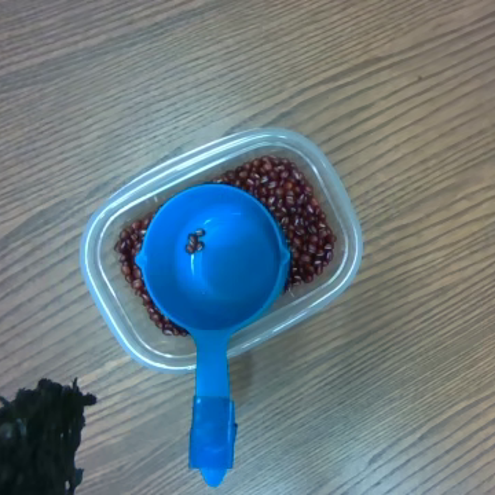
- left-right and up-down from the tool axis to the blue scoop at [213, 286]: left by 5.7 cm, then down by 7.0 cm
